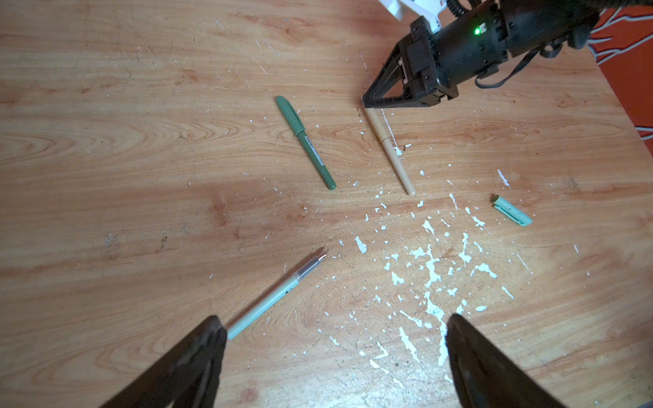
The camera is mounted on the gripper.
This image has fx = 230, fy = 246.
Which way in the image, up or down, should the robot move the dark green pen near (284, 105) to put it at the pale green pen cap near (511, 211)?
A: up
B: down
B
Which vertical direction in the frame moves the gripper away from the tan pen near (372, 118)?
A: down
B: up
A
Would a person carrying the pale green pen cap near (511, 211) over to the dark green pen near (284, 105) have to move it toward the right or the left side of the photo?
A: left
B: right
A
